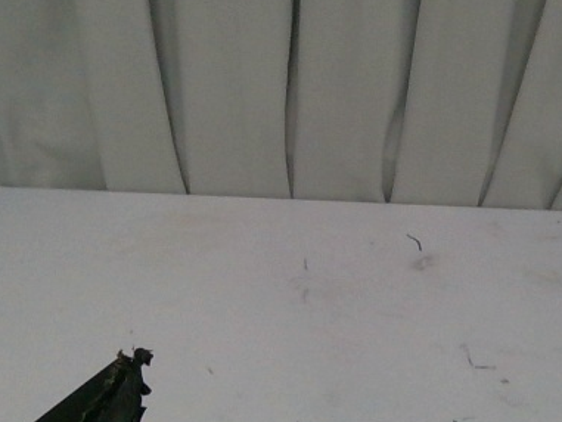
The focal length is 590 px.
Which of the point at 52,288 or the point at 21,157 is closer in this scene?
the point at 52,288

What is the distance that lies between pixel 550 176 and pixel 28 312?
0.570 metres

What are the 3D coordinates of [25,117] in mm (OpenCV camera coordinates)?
(-286, -105, 686)

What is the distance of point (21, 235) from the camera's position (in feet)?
2.113

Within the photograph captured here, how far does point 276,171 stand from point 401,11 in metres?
0.229

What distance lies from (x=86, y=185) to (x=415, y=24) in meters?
0.429

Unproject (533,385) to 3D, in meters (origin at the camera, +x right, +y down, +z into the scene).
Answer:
(0.200, 0.138, 0.445)

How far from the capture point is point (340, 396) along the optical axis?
0.440 meters

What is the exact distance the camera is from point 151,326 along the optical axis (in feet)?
1.684

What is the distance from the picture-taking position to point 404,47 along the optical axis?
596mm

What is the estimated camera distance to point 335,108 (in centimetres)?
63.7

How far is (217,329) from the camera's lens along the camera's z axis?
51.0cm

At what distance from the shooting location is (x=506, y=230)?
65.6cm

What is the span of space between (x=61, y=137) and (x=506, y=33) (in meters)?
0.501

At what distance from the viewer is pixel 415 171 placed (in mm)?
673

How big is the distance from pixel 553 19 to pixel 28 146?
0.588 m

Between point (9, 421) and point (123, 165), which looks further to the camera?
point (123, 165)

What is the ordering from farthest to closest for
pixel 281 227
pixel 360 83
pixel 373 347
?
pixel 281 227, pixel 360 83, pixel 373 347

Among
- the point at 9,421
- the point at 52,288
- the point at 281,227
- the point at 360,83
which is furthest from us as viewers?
the point at 281,227

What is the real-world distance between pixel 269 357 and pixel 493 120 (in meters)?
0.356

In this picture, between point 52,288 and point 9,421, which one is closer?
point 9,421

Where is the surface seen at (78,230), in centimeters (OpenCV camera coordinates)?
(-21.8, 2.2, 65.3)

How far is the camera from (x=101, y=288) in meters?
0.563
